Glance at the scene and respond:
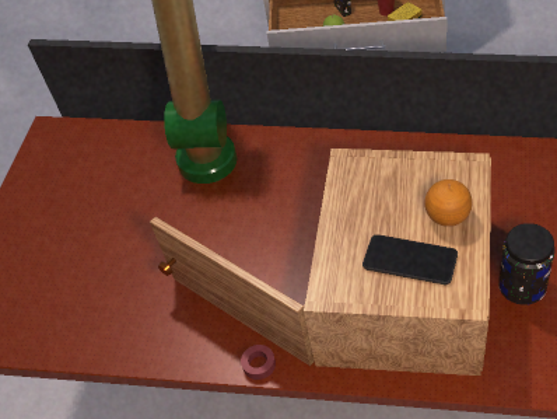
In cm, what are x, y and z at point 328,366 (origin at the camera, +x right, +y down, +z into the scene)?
(8.3, 26.3, 136.1)

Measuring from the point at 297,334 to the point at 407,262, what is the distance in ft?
0.69

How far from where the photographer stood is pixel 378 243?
4.224 ft

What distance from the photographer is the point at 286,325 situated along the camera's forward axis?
1.31 meters

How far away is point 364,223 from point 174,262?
34.5 centimetres

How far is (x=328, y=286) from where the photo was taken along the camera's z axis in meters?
1.26

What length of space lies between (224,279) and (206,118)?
0.36 metres

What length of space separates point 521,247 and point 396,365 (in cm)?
28.1

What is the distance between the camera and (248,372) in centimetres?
135.7

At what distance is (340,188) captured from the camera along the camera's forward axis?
1.38 metres

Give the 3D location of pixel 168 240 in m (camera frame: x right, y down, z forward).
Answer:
(-0.182, 0.052, 1.395)

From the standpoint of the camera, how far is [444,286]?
1.23m

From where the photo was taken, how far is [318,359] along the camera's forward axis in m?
1.35

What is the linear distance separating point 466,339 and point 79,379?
0.67 metres

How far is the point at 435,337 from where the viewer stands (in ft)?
4.05

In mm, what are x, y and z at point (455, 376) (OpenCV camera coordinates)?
(290, 274, 1315)

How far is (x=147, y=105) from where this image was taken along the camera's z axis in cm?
191.7
